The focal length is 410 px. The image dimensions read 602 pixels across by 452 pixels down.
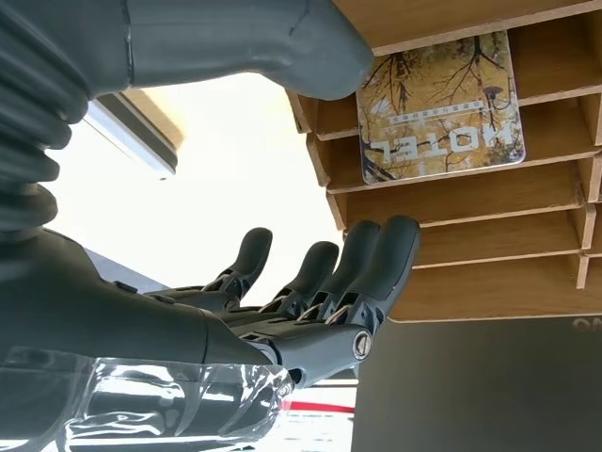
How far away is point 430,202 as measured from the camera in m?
0.175

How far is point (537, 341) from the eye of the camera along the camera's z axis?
0.846ft

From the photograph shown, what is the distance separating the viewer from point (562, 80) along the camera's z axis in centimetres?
12.6

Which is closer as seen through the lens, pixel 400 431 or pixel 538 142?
pixel 538 142

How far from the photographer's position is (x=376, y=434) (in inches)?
9.92

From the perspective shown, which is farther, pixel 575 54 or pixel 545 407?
pixel 545 407

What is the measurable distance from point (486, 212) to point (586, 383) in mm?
154

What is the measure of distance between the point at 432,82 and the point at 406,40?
20mm

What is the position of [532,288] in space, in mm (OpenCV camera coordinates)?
(114, 31, 189)

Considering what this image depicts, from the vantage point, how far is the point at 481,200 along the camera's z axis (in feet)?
0.547

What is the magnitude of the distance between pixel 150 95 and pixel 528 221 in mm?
243

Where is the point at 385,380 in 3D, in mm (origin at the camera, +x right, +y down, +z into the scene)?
(59, 108, 275)

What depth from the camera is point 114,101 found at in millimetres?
268

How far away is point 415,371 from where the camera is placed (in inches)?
10.76

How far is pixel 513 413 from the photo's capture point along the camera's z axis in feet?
0.763

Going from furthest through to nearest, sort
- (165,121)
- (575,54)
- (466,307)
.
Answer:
(165,121) > (466,307) > (575,54)
